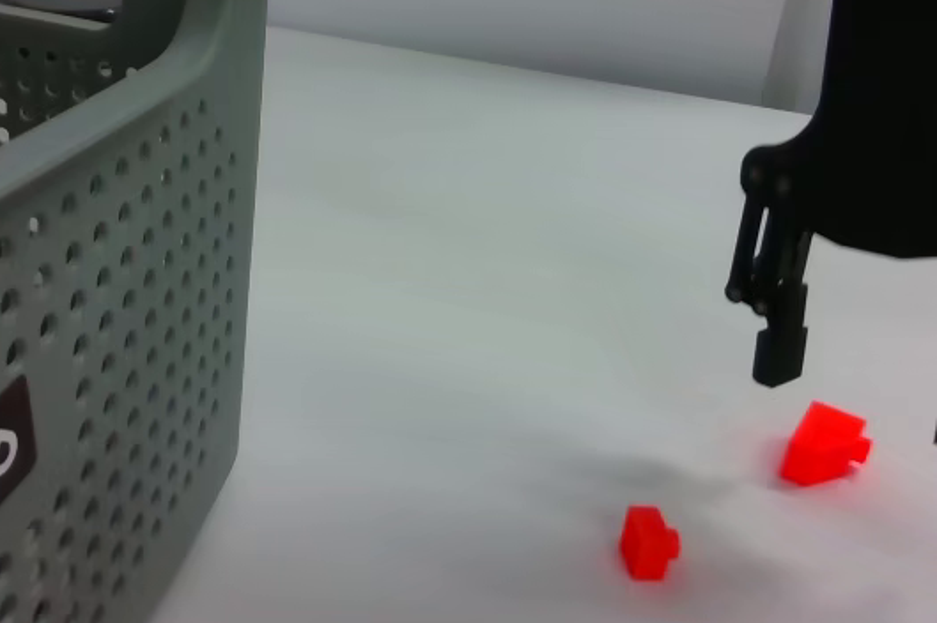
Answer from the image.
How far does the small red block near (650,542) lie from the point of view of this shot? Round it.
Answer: Roughly 12 inches.
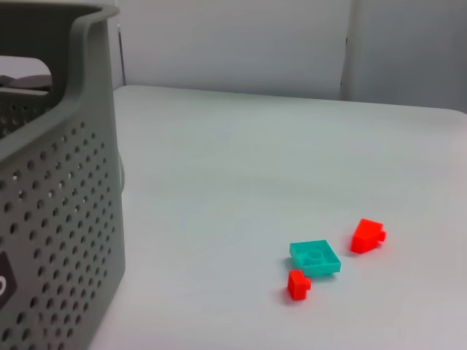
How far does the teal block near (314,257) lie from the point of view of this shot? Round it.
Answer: Roughly 14 inches.
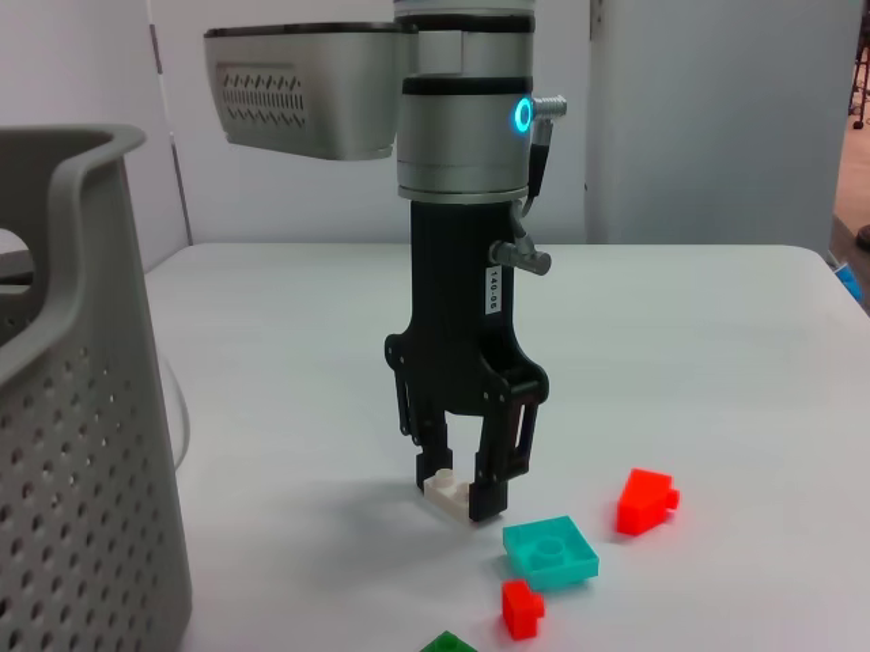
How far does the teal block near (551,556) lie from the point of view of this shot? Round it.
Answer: Roughly 14 inches.
